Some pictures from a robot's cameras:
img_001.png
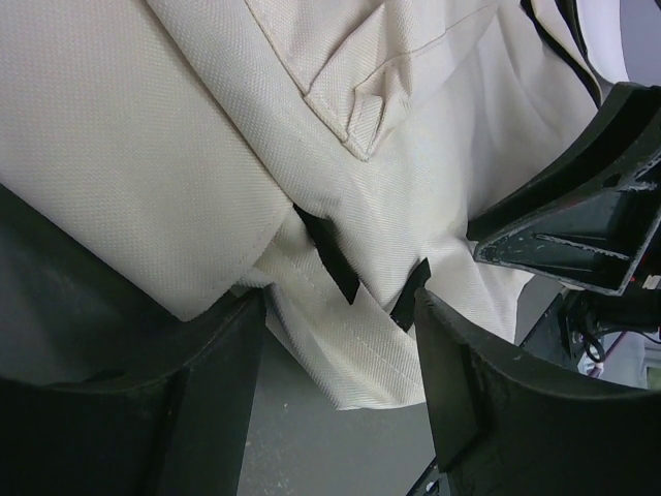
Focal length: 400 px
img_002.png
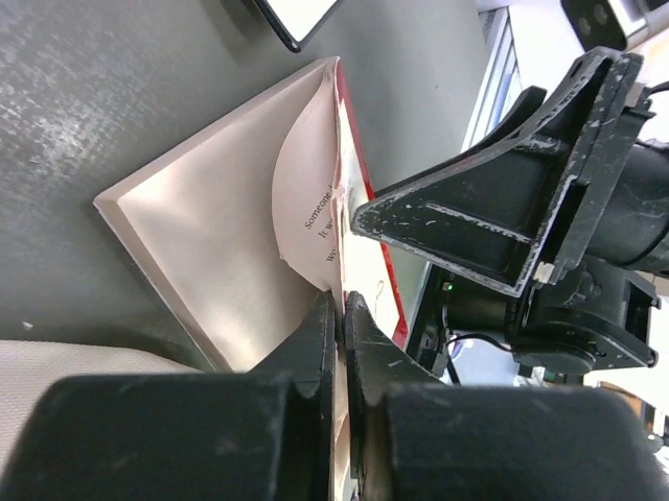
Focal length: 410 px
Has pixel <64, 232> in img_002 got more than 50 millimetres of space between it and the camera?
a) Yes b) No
a
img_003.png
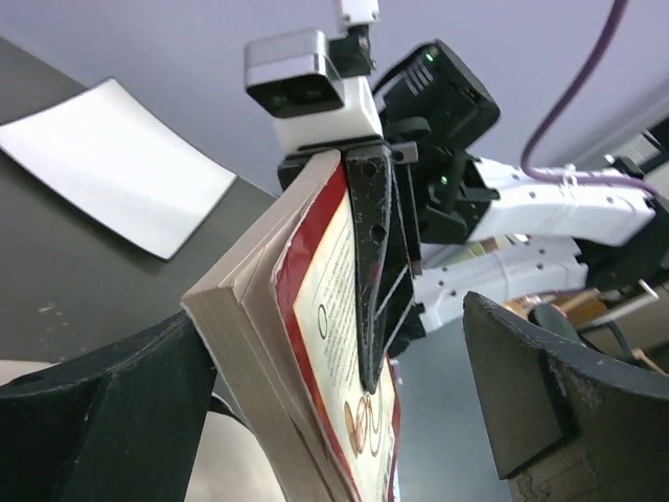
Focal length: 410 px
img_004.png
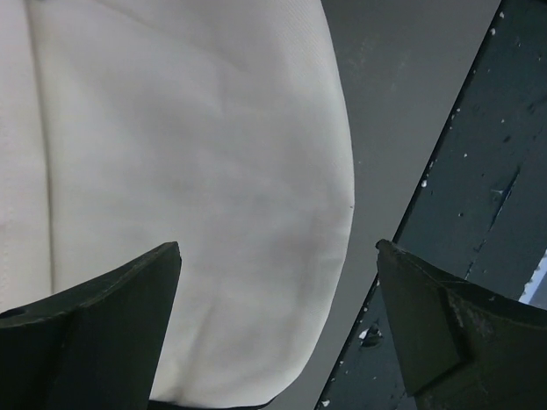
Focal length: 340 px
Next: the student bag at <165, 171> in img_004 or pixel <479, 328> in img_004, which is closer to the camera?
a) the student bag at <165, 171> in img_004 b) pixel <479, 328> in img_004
b
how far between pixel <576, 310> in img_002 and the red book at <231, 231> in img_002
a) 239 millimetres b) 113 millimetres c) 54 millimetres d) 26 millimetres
a
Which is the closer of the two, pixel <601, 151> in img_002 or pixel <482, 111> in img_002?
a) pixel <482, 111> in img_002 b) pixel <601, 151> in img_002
b
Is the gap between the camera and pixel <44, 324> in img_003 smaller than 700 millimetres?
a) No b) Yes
b
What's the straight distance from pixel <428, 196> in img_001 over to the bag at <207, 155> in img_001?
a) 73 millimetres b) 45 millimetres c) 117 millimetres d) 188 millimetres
c
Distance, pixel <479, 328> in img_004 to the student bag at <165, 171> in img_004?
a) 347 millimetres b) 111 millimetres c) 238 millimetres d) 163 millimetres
d
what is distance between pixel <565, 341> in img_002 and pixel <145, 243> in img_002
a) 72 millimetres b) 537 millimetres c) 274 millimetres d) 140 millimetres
c
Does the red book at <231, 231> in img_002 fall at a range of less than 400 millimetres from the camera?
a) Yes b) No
a
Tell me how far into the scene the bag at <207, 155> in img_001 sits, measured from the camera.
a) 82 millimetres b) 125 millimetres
b
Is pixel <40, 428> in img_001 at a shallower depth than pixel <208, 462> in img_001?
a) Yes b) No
a
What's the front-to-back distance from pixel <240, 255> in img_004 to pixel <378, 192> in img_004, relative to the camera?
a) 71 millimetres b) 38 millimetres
b
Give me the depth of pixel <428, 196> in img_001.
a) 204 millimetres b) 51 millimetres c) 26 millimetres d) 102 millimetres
a
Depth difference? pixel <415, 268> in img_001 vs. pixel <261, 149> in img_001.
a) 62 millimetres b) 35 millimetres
a
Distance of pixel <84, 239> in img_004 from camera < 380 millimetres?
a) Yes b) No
a
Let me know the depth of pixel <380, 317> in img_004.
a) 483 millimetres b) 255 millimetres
b
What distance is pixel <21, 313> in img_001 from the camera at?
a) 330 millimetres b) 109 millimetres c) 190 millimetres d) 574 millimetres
b
